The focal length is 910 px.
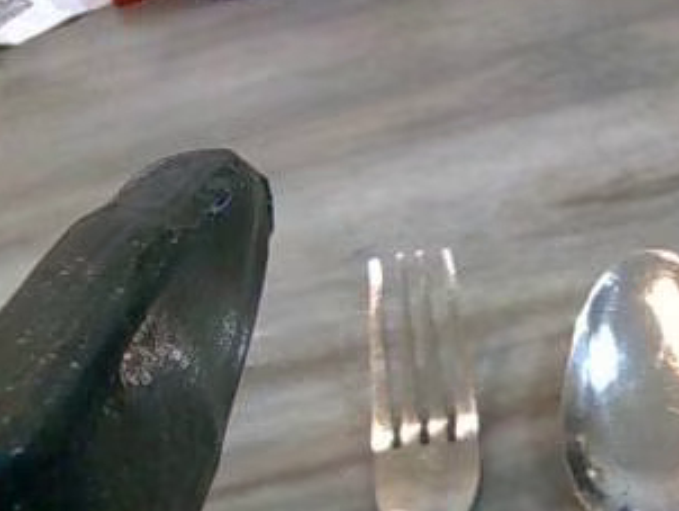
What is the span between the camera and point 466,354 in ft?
0.725

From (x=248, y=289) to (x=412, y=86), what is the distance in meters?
0.271

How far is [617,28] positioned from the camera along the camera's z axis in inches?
13.78

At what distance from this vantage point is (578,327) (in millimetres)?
197

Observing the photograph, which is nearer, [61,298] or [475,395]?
[61,298]

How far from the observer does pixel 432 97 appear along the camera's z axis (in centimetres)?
34.2

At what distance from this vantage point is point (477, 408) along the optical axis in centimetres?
20.9

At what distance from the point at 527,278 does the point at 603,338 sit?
5.1 centimetres

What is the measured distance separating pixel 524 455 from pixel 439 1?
280 millimetres

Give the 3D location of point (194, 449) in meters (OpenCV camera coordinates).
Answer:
(-0.012, 0.017, 0.084)

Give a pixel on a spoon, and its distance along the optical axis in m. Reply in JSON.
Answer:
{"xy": [666, 424], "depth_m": 0.178}

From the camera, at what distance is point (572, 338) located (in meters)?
0.217

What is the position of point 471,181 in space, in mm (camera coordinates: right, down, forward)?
(42, -24, 288)

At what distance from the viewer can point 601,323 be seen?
19.5 centimetres

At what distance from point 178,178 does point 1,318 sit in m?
0.024

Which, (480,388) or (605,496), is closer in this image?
(605,496)

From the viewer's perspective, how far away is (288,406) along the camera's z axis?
0.229m

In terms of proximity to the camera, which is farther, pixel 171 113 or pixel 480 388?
pixel 171 113
